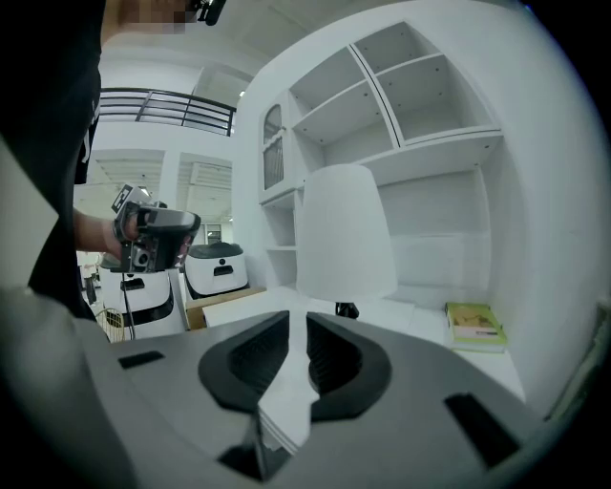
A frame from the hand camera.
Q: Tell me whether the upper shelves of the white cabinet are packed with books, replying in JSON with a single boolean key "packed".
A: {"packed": false}
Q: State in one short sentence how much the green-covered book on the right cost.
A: I can't tell from the photo what the book cost.
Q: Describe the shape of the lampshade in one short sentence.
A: It is a tapered cylinder, narrower at the top than at the bottom.
Q: How far is it from the spot at column 384, row 209 over to the lamp at pixel column 346, row 234 in inches?
A: 20.2
Q: Calculate the distance from the spot at column 361, row 195 to the spot at column 436, row 280. (Unit: inches)
A: 21.3
